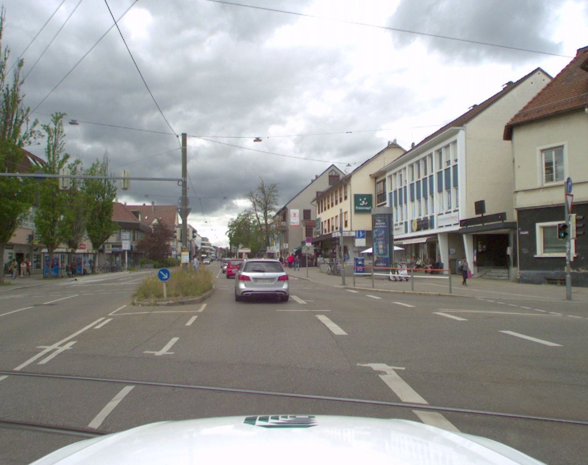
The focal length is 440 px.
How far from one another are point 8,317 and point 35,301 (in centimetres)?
506

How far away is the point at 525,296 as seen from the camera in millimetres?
16859

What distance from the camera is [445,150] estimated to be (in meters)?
32.8

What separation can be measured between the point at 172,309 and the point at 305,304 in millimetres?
3966

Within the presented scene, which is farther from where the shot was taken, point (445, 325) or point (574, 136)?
point (574, 136)

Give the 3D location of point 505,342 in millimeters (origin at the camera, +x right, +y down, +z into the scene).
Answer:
(3459, 1798, 7304)

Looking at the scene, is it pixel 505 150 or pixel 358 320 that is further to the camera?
pixel 505 150

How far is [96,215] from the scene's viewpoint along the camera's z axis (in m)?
47.7

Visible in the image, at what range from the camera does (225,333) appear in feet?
26.8

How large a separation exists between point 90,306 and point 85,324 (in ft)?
14.2

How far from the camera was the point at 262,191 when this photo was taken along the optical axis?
7534 cm

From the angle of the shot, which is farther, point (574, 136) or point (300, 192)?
point (300, 192)

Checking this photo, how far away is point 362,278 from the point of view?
29667 millimetres

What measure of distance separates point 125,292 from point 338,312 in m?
10.8

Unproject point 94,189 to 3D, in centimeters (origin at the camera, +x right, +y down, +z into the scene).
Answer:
(-2201, -463, 4691)

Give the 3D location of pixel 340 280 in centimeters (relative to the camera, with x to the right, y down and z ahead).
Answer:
(272, 295, 2652)

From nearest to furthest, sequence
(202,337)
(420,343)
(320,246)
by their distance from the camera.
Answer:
(420,343)
(202,337)
(320,246)

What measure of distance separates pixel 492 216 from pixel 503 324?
19.0 meters

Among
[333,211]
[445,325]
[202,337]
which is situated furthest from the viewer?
[333,211]

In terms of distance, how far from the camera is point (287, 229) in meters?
77.3

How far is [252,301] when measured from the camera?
1406 centimetres

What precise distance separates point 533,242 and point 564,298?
8967 millimetres

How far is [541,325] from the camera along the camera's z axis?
9.17m
